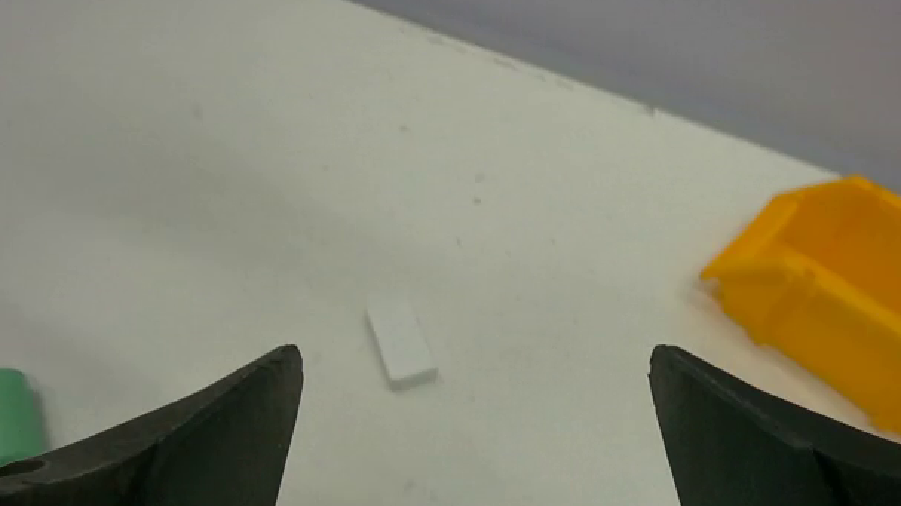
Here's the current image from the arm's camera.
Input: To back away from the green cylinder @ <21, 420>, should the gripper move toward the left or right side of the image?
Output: right
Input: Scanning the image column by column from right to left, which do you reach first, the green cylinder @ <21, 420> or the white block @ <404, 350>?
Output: the white block
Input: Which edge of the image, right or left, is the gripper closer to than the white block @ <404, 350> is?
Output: right
